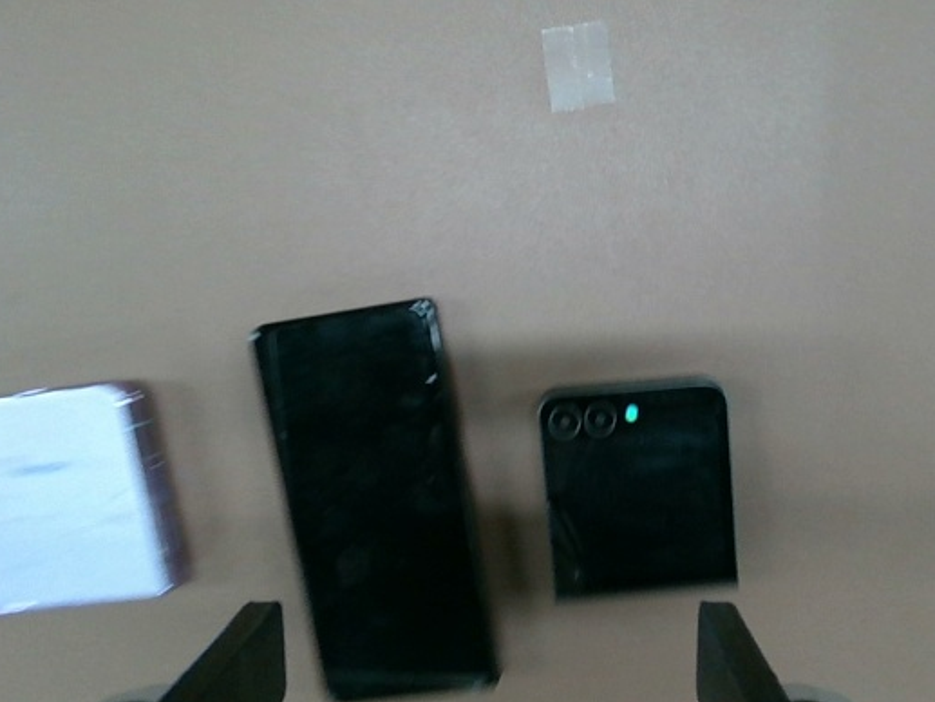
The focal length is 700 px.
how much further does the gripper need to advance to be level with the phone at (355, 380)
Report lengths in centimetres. That'd be 10.4 cm.
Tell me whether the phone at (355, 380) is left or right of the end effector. Confirmed: left.
